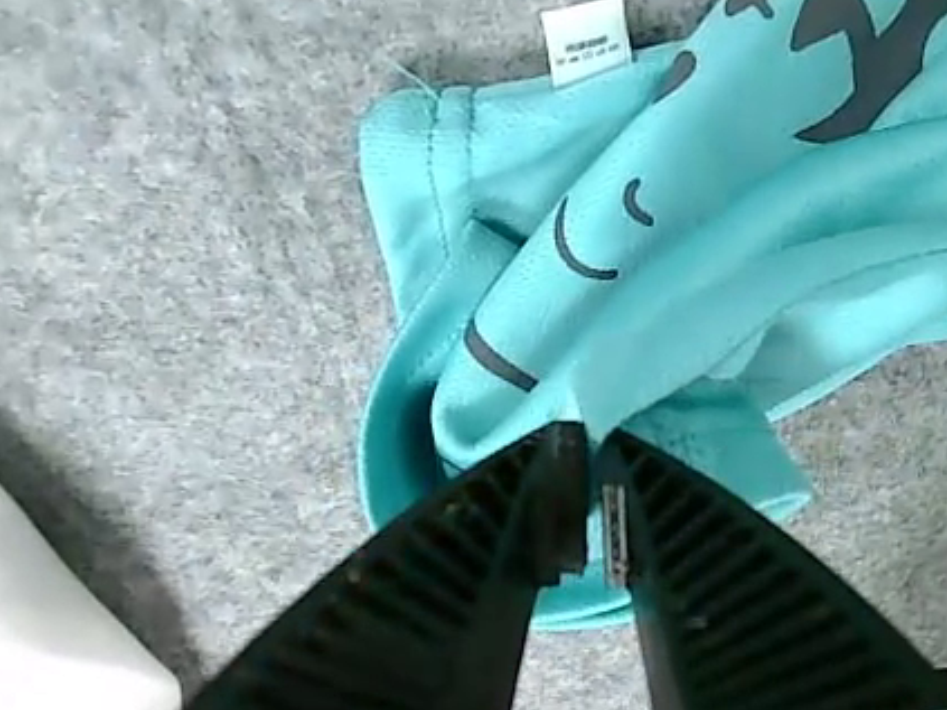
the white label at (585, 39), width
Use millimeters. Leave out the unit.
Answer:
15
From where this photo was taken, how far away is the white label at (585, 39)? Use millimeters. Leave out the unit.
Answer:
181
